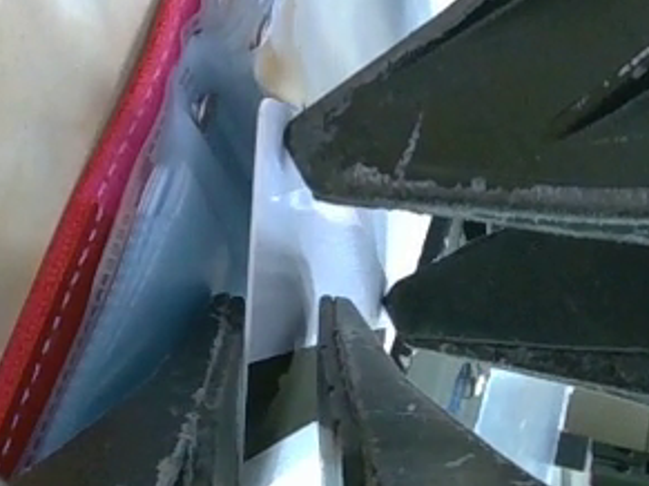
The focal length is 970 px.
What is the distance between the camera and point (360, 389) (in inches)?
4.09

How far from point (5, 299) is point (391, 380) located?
0.045 meters

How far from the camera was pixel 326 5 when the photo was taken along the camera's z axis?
14.8cm

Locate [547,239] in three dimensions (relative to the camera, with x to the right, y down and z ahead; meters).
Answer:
(0.044, -0.001, 0.195)

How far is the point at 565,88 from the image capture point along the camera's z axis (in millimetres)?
121

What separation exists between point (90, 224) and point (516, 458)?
1.557 feet

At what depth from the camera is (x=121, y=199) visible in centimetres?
12.2

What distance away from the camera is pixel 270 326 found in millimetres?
142

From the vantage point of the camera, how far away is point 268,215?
0.457 ft

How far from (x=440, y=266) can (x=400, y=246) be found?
0.210ft

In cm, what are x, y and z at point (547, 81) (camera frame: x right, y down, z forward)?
(2.8, -2.1, 12.3)

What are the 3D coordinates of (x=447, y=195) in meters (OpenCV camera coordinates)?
(0.015, -0.006, 0.122)

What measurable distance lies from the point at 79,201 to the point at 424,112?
4.6cm

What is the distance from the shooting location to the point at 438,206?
124mm

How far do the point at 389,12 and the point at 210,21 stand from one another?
0.050m

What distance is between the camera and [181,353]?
0.116 metres

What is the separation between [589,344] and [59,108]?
0.115 meters

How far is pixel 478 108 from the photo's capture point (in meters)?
0.124
